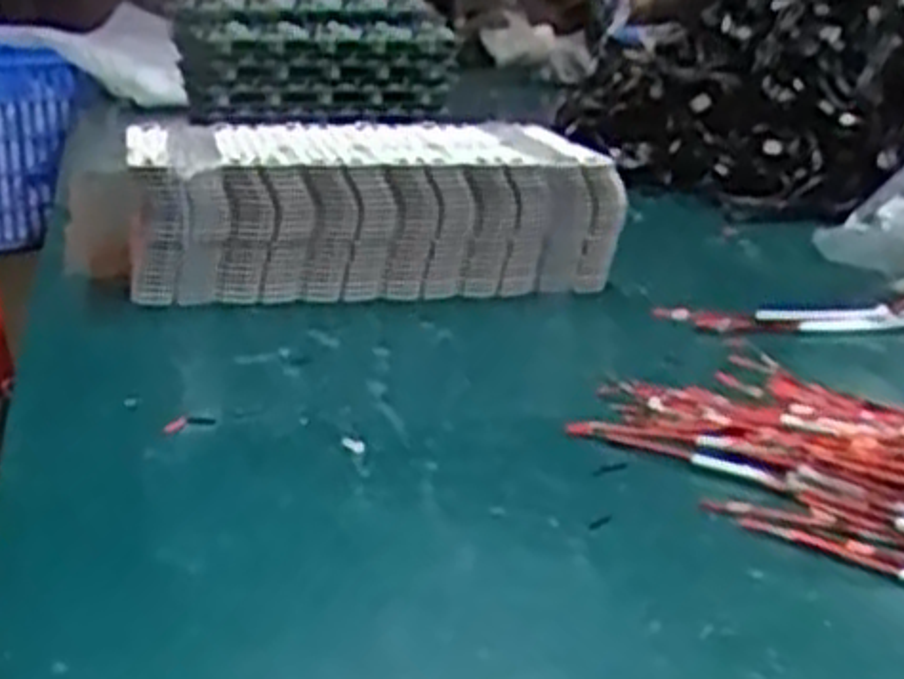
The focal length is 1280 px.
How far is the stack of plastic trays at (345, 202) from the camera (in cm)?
82.0
